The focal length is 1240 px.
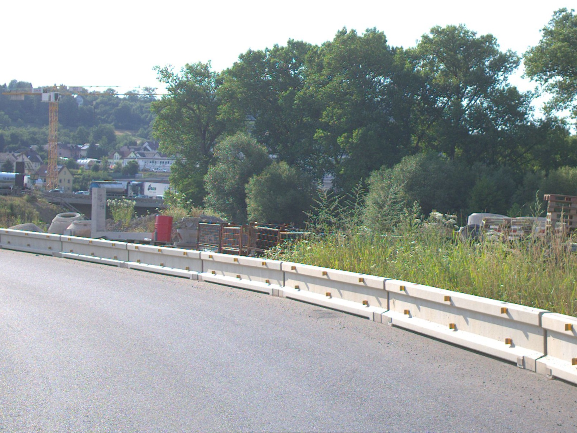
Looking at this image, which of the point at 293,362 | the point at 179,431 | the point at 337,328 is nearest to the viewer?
the point at 179,431

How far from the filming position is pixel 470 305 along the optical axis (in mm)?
11968

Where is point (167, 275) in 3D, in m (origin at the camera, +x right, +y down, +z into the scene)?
(-2.28, 1.10, 23.34)

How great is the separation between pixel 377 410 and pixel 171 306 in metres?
8.29

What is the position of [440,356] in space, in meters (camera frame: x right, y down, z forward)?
(1.42, 1.30, 11.55)

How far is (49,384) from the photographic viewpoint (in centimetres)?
1004

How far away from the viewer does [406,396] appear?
9.45 metres

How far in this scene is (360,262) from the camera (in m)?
16.4

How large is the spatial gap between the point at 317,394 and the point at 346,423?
1.16 m

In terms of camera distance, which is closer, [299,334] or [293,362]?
[293,362]

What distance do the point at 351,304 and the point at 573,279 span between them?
4.62m

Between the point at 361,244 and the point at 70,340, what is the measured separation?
5.58 metres

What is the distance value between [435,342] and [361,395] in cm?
325

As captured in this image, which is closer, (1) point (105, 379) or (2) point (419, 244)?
(1) point (105, 379)

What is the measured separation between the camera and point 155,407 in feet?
29.3

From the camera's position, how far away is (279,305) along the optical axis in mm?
16643

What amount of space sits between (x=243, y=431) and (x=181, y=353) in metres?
4.02

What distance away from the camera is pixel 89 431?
318 inches

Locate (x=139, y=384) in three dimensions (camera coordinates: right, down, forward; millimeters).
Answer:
(-1232, 1376, 10233)

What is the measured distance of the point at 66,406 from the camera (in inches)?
359

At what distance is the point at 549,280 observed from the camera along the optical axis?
38.5 feet

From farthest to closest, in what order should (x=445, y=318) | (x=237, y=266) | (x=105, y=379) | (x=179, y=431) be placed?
1. (x=237, y=266)
2. (x=445, y=318)
3. (x=105, y=379)
4. (x=179, y=431)

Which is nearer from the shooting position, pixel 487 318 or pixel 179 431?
pixel 179 431
